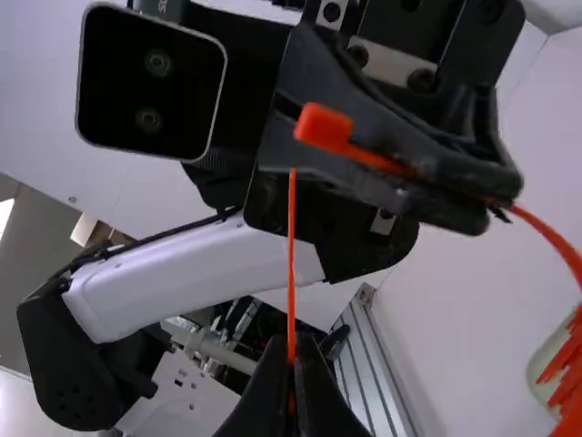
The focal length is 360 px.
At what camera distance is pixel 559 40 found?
0.64 m

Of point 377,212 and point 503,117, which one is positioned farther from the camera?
point 503,117

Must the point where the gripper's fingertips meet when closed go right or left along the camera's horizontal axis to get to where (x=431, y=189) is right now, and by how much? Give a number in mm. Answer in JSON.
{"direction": "right", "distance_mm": 22}

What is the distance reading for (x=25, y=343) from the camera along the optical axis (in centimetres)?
24.8

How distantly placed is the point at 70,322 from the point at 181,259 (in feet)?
0.30

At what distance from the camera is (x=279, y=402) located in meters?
0.06

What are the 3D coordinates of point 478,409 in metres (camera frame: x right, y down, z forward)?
(0.226, 0.226, 0.428)

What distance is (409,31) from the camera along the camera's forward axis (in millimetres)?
119

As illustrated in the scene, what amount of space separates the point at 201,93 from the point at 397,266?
0.71 metres

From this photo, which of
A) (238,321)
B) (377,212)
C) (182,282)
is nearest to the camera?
(377,212)

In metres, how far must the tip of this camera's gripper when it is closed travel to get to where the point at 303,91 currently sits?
0.07

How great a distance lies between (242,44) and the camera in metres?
0.12

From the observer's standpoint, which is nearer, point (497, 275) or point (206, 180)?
point (206, 180)

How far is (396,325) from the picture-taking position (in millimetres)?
666

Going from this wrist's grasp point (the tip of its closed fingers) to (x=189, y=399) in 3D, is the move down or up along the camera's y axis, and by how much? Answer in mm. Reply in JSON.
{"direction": "down", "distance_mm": 112}

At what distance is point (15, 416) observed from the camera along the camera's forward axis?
2946mm

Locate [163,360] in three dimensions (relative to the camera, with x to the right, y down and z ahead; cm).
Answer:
(-11.0, 11.7, 30.3)

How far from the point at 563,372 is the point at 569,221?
18.7cm

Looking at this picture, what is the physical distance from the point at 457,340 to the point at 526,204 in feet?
0.73

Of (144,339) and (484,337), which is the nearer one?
(144,339)

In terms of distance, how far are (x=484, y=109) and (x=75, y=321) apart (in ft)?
0.90

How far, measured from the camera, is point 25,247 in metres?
2.84

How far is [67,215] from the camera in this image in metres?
3.08

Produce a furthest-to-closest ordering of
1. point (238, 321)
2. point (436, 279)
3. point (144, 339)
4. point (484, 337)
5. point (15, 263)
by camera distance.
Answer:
point (15, 263), point (238, 321), point (436, 279), point (484, 337), point (144, 339)

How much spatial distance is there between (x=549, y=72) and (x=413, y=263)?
416 millimetres

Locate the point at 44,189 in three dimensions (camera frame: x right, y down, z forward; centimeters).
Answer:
(-50.6, -6.7, 72.1)

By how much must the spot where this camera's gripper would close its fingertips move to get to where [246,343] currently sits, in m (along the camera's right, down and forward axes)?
(-0.225, 0.563, 1.668)
